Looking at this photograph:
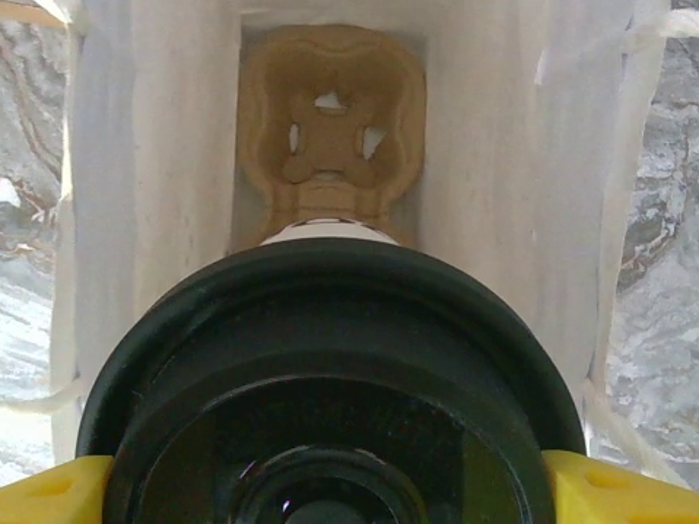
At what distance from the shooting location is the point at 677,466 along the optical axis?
415 mm

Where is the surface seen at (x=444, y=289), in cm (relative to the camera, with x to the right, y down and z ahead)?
(1.4, 0.4, 8.7)

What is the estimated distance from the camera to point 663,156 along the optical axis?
0.393 m

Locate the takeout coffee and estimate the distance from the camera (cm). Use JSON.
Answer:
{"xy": [331, 447], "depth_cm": 7.9}

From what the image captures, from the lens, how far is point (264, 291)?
3.37 inches

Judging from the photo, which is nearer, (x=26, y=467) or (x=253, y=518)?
(x=253, y=518)

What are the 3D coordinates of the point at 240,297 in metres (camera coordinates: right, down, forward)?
(-0.017, 0.005, 0.086)

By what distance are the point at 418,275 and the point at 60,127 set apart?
0.352 meters

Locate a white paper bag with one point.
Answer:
(136, 139)

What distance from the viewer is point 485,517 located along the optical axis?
0.083 meters

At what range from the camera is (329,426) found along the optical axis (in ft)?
0.260

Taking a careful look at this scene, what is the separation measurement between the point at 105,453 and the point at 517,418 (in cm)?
6.6

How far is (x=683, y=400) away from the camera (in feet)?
1.347

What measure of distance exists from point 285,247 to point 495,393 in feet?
0.122

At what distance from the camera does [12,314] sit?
36.8 cm

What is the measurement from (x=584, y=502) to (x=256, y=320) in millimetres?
51

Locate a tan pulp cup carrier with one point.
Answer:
(331, 124)

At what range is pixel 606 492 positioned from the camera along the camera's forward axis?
0.254ft
